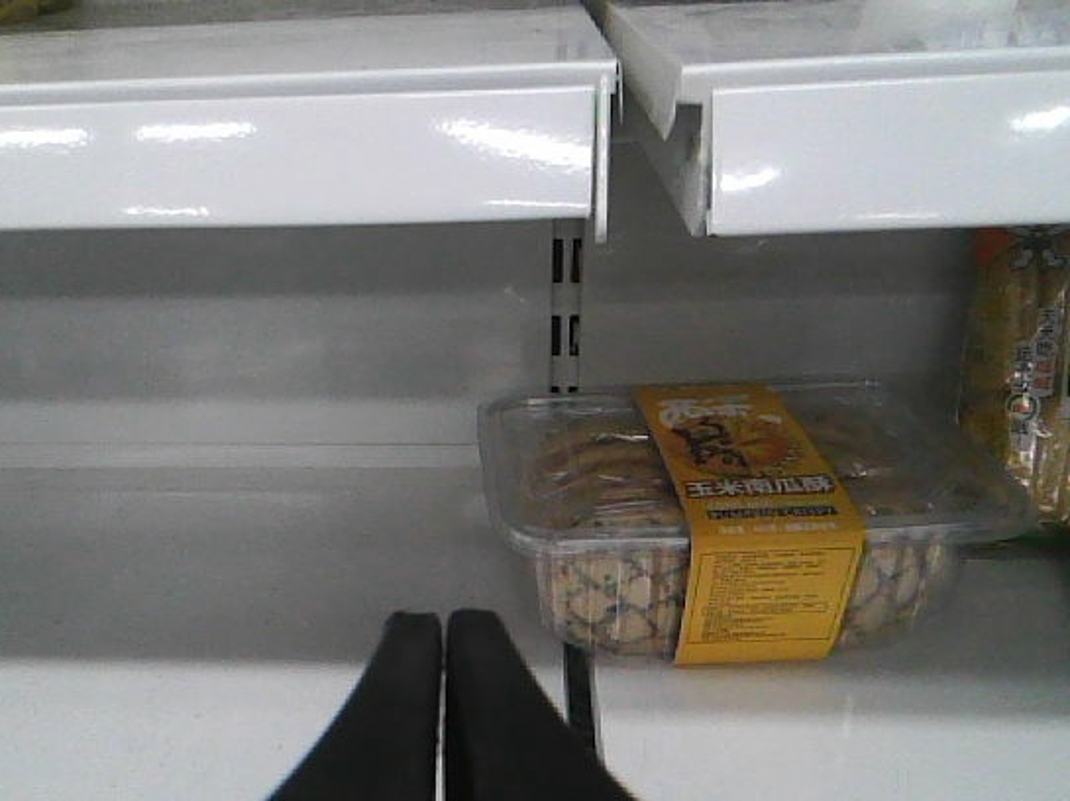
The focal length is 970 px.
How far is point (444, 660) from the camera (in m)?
0.101
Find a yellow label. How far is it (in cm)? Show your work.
Location: (776, 521)
Edges: (690, 528), (851, 504)
Size in the image = √((851 − 690)² + (528 − 504)²) = 163 px
True size ≈ 7.0 cm
Distance = focal length × true size / size in the image = 970 × 7.0 / 163 = 41.7 cm
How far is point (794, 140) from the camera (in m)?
0.188
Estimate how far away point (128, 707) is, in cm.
46.1
